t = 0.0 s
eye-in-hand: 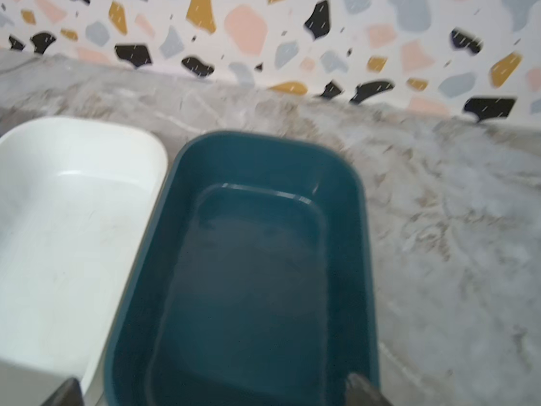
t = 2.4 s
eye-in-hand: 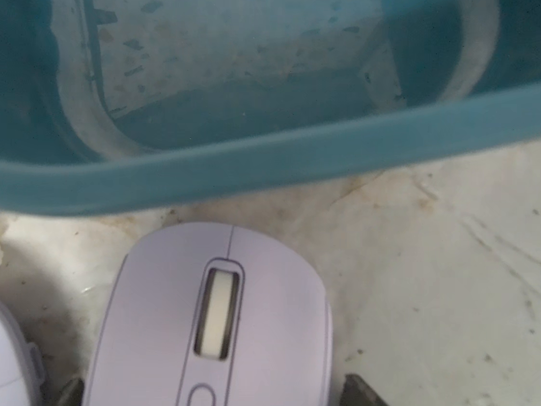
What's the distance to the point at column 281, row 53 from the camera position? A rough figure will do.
It's roughly 4 in from the lens.
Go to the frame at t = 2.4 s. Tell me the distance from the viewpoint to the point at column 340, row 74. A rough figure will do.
4 in, roughly.
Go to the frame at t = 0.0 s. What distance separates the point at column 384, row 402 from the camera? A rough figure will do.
Looks like 3 in.
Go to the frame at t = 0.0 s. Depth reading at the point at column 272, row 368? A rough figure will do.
Somewhere near 10 in.
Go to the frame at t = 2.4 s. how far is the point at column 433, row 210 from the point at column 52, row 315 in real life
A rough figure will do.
5 in or so.
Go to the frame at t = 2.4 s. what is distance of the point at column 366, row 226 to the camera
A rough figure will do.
The point at column 366, row 226 sits about 4 in away.
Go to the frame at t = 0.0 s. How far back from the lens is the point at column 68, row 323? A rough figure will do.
Roughly 9 in.
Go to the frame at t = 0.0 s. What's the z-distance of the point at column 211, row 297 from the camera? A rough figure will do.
Its depth is about 11 in.
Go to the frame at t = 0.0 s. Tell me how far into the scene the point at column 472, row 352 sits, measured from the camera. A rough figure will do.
It's about 11 in away.
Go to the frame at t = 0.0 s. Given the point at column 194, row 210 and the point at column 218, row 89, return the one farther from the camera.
The point at column 218, row 89 is farther.
